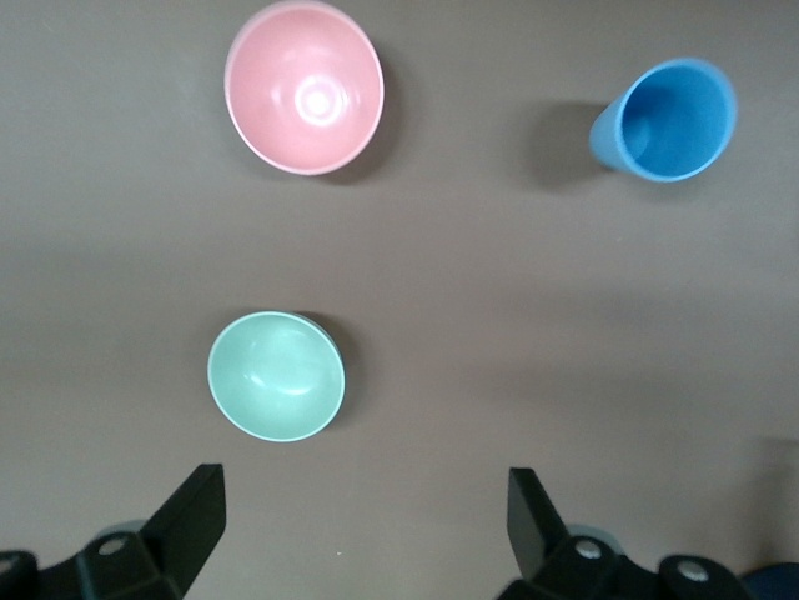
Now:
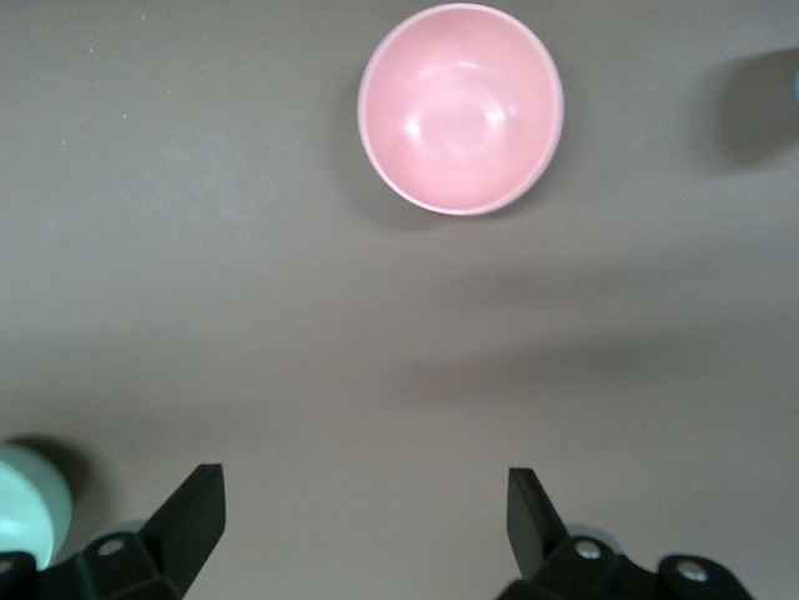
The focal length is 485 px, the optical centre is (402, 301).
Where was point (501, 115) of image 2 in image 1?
[350, 102]
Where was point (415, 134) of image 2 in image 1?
[279, 103]
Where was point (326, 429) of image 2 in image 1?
[177, 329]
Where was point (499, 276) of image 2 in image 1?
[334, 234]
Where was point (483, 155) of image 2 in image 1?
[331, 131]
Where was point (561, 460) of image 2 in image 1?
[360, 394]
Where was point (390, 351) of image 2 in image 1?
[237, 276]
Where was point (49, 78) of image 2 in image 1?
out of view
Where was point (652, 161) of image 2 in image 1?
[469, 167]
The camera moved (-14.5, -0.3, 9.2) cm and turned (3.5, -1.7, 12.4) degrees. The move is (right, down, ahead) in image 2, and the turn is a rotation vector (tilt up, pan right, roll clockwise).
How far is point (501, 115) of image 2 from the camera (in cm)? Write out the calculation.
Same point in image 1: (350, 102)
Lens distortion: small
Without the rotation = (350, 102) rotated by (-3.5, 1.7, -12.4) degrees = (328, 150)
Disparity in x = 328 - 501 = -173 px
Pixels from centre = 328 - 402 = -74 px
Depth = (focal length × move right - pixels from centre × move ahead) / disparity = (485 × (-14.5) - (-74) × 9.2) / (-173) = (-7032.5 - (-680.8)) / (-173) = -6351.7 / (-173) = 36.7 cm
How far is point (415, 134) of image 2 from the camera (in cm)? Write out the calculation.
Same point in image 1: (279, 103)
Lens distortion: small
Without the rotation = (279, 103) rotated by (-3.5, 1.7, -12.4) degrees = (261, 166)
Disparity in x = 261 - 415 = -154 px
Pixels from centre = 261 - 402 = -141 px
Depth = (focal length × move right - pixels from centre × move ahead) / disparity = (485 × (-14.5) - (-141) × 9.2) / (-154) = (-7032.5 - (-1297.2)) / (-154) = -5735.3 / (-154) = 37.2 cm
